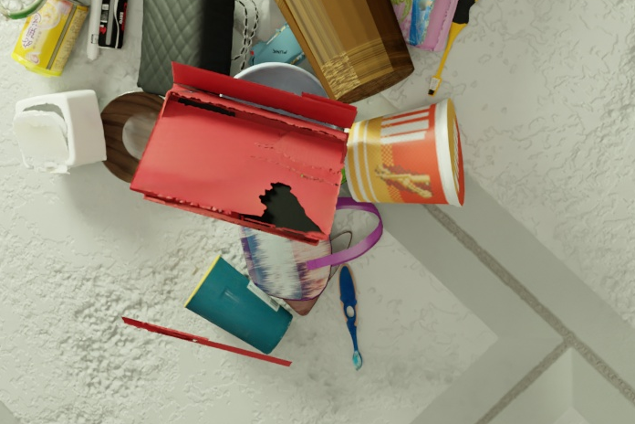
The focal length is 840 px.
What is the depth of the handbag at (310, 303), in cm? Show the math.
Edges: (351, 234), (290, 309)
Physical size parallel to the image plane ~ 12.1 cm
Size in the image = sqrt((351 - 290)**2 + (309 - 234)**2) = 97 px
Depth = focal length * physical size / size in the image = 840 * 12.1 / 97 = 104.8 cm
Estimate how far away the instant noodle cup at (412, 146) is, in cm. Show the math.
Edges: (345, 155), (462, 155)
Physical size parallel to the image plane ~ 13.6 cm
Size in the image = 462 - 345 = 117 px
Depth = focal length * physical size / size in the image = 840 * 13.6 / 117 = 97.6 cm
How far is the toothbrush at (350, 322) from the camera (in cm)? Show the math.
Edges: (344, 265), (357, 369)
Physical size parallel to the image plane ~ 13.1 cm
Size in the image = sqrt((357 - 344)**2 + (369 - 265)**2) = 105 px
Depth = focal length * physical size / size in the image = 840 * 13.1 / 105 = 104.8 cm
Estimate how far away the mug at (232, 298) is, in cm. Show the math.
Edges: (199, 281), (283, 337)
Physical size parallel to the image plane ~ 12.6 cm
Size in the image = sqrt((283 - 199)**2 + (337 - 281)**2) = 101 px
Depth = focal length * physical size / size in the image = 840 * 12.6 / 101 = 104.8 cm
